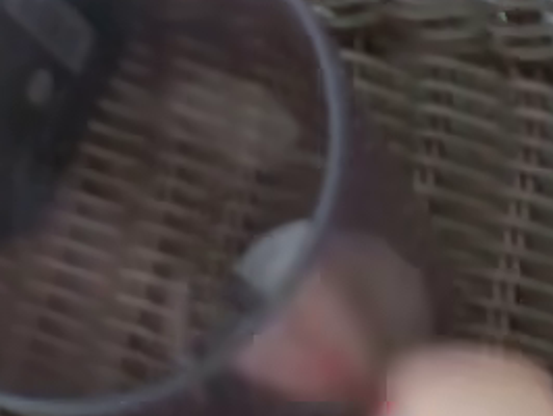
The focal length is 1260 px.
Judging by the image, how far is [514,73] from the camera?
28.3 centimetres

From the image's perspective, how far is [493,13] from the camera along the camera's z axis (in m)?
0.28

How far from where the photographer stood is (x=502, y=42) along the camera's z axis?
285 millimetres

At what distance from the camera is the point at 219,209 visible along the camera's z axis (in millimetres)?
273

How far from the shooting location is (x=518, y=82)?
0.927ft

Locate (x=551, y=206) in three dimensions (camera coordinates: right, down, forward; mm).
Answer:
(60, 0, 272)

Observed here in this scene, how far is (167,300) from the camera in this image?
0.27 meters

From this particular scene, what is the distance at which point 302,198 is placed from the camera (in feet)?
0.88

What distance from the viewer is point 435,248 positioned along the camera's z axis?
25.6 cm

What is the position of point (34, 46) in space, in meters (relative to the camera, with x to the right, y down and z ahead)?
(-0.040, -0.027, 0.216)

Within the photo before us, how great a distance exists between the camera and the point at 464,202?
0.909 ft

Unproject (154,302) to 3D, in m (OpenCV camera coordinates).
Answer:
(-0.025, 0.020, 0.268)
